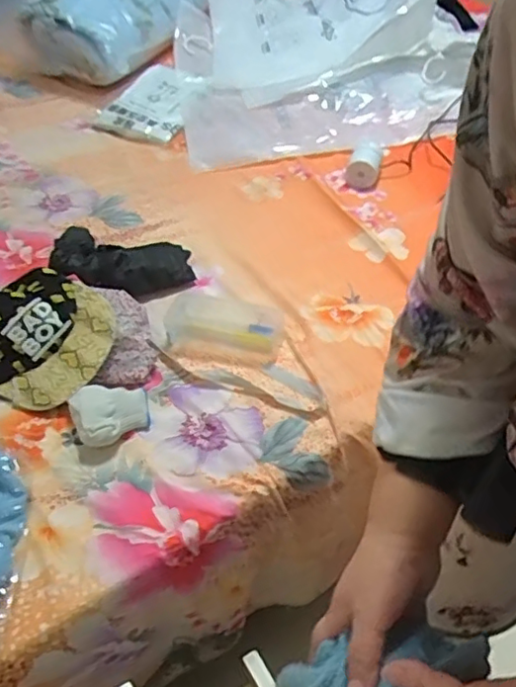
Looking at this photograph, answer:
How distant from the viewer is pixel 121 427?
792mm

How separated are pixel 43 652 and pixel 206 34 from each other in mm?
1552

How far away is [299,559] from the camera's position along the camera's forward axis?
882mm

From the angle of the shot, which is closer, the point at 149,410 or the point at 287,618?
the point at 149,410

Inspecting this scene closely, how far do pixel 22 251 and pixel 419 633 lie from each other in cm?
93.5

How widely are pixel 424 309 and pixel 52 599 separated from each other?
0.527 m

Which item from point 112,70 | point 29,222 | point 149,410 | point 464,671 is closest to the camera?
point 464,671

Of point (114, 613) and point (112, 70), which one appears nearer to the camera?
point (114, 613)

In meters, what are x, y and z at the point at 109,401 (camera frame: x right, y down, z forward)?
(-0.196, 0.077, 0.814)

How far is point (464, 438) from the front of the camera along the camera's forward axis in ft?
1.316

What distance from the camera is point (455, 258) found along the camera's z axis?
37.8 cm

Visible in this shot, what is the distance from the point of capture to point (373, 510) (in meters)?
0.421

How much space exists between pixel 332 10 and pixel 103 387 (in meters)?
1.349

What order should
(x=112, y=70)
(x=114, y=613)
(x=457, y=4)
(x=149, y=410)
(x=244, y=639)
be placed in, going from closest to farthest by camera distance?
1. (x=114, y=613)
2. (x=149, y=410)
3. (x=244, y=639)
4. (x=112, y=70)
5. (x=457, y=4)

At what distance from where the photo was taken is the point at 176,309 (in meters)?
0.940

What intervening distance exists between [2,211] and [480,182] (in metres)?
1.083

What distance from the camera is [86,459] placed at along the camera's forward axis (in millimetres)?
792

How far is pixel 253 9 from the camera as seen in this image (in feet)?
5.647

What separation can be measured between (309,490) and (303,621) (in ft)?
1.038

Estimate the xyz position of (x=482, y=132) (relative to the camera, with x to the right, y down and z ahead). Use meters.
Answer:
(0.110, -0.103, 0.295)

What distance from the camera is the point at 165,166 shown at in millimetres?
1273

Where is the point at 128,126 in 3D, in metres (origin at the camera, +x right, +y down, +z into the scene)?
(-0.293, -0.491, 1.395)

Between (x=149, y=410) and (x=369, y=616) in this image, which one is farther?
(x=149, y=410)
